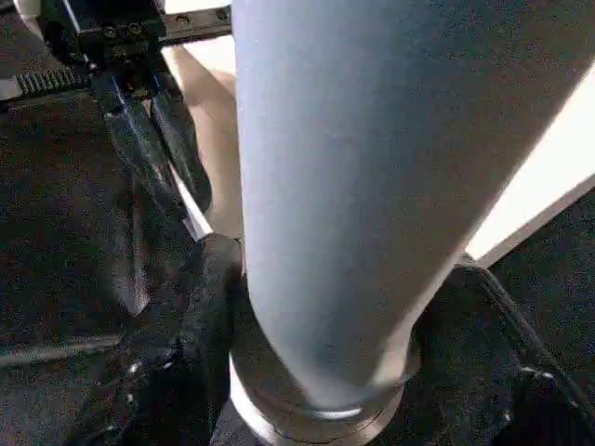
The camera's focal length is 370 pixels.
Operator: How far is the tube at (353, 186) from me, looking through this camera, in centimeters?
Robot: I'd estimate 4.8 cm.
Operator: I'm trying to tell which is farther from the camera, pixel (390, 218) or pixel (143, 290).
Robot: Pixel (143, 290), it's more distant.
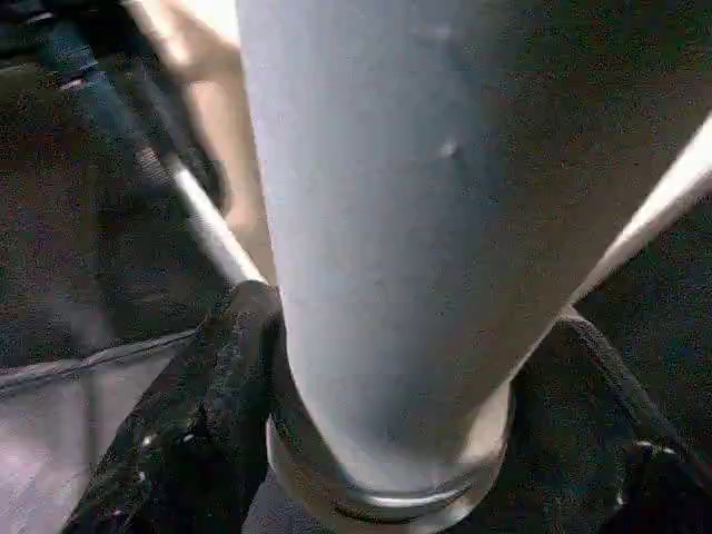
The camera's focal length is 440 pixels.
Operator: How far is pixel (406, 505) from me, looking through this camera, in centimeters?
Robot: I'd estimate 8.9 cm.
